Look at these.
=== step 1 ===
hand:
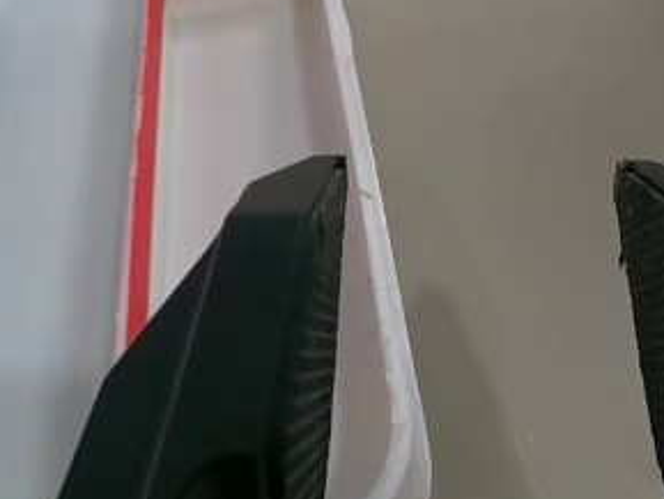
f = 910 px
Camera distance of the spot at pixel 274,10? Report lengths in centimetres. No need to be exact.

20 cm

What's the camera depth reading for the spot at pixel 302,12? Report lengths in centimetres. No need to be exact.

19 cm

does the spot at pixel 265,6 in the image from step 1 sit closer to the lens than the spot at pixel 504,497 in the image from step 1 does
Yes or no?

No

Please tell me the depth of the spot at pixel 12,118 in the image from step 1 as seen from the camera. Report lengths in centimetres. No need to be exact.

19 cm

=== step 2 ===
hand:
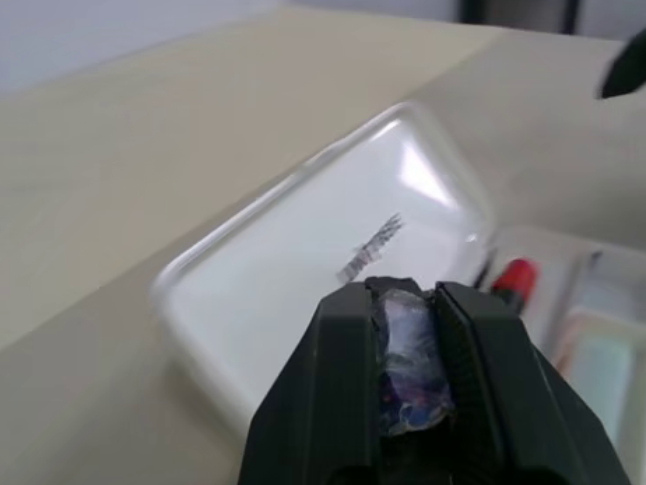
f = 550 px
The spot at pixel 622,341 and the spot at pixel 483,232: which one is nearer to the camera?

The spot at pixel 622,341

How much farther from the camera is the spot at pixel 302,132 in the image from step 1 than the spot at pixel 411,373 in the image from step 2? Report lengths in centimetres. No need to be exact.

10 cm

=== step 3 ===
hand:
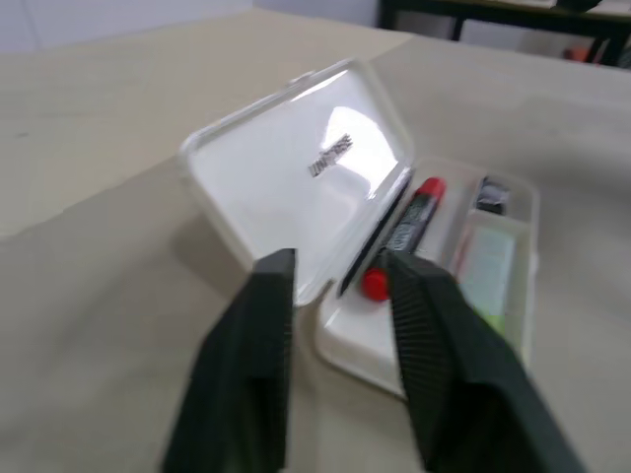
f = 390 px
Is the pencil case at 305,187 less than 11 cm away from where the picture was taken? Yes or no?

No

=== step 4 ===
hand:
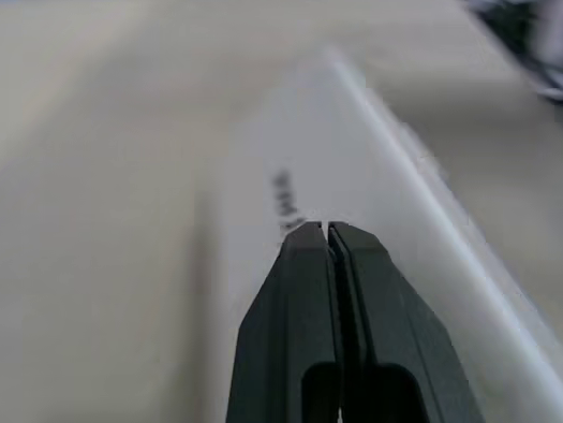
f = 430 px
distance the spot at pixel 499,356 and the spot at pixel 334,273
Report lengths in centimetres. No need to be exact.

4 cm

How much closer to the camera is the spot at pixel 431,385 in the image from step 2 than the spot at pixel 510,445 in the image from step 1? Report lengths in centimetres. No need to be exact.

5 cm

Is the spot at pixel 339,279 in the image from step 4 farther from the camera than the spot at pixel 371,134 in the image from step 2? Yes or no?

No

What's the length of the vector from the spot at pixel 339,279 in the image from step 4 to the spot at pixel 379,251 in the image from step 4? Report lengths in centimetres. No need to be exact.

1 cm

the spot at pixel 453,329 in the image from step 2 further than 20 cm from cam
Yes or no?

No

